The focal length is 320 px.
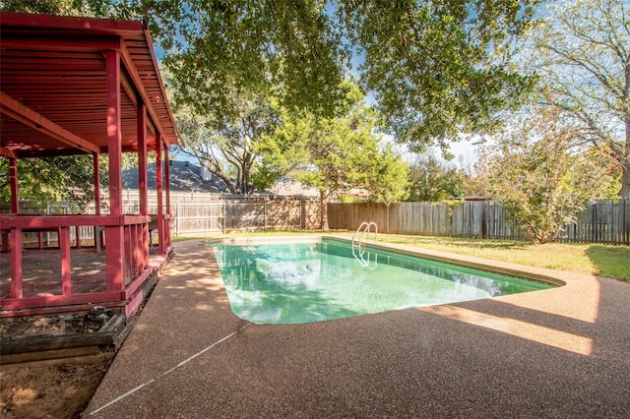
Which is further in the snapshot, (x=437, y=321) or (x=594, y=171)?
(x=594, y=171)

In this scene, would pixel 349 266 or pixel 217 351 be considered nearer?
pixel 217 351

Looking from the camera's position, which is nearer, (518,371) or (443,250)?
(518,371)

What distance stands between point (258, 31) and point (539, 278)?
19.1 ft

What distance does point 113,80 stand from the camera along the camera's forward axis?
2.94 metres

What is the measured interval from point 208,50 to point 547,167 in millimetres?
8253

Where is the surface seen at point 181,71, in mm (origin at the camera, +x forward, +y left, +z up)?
(5000, 2057, 2133)

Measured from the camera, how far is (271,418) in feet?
5.38

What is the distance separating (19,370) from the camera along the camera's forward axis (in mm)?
2232

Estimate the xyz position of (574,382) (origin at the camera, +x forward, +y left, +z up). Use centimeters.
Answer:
(200, -160, -107)

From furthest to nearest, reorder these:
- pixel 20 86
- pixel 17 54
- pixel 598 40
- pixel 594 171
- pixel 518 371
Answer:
pixel 598 40 → pixel 594 171 → pixel 20 86 → pixel 17 54 → pixel 518 371

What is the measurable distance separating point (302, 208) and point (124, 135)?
11.9 meters

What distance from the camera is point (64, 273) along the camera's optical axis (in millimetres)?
2812

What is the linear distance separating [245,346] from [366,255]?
7.37 metres

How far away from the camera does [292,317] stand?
14.8 ft

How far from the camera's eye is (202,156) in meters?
21.1

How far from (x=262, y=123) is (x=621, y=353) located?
19.5m

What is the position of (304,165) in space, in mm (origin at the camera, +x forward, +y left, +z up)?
(15648, 499, 2114)

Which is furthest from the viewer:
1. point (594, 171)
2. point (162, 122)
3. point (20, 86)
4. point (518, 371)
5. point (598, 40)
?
point (598, 40)

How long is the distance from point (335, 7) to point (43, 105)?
4575 millimetres

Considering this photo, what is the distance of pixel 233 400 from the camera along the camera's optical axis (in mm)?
1789

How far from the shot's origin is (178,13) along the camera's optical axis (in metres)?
4.49

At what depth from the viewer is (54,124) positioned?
5.50m
